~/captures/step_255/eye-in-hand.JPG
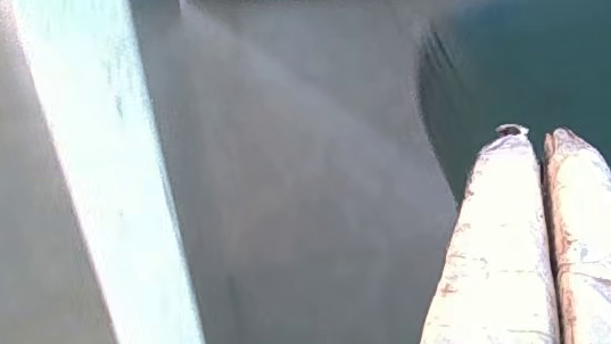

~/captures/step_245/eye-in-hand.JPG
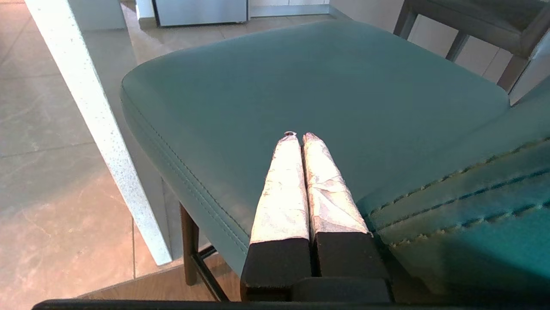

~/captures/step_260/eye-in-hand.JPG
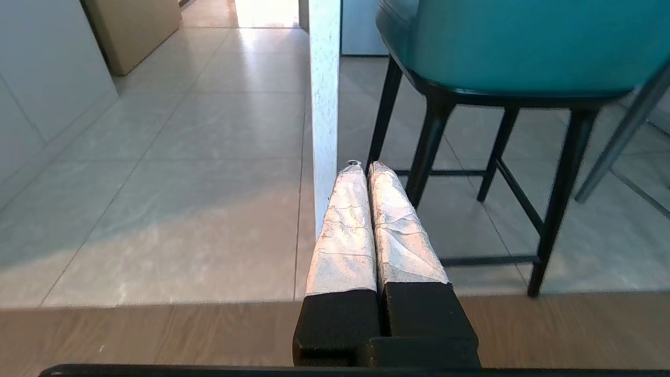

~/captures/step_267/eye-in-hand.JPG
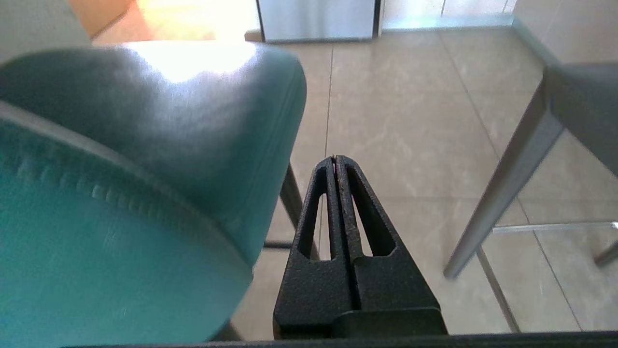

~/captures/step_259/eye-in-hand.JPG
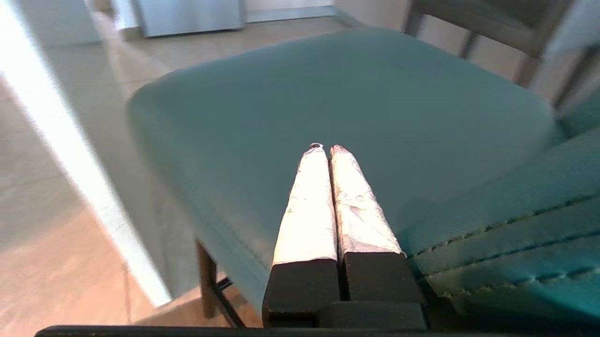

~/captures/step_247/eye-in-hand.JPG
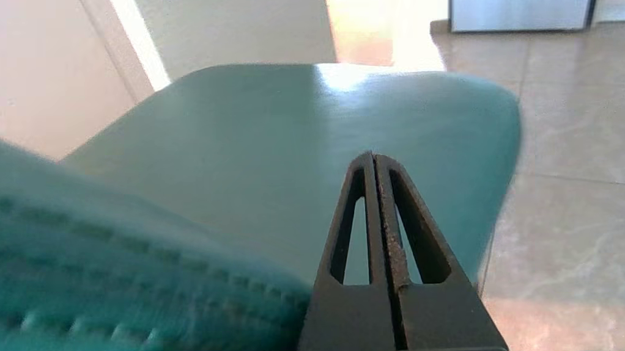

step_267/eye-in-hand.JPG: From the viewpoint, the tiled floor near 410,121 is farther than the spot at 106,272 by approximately 113 centimeters.
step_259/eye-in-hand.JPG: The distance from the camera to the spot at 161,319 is 74 centimeters.
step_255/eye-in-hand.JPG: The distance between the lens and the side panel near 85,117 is 34 centimeters.
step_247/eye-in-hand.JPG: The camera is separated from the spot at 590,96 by 135 centimeters.
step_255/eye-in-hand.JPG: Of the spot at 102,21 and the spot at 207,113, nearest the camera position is the spot at 102,21.
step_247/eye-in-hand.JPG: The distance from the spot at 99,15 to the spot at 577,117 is 184 centimeters.
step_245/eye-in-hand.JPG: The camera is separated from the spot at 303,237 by 8 centimeters.
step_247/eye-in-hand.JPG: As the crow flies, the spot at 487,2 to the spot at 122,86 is 176 centimeters.
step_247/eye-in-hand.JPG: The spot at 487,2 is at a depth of 189 centimeters.
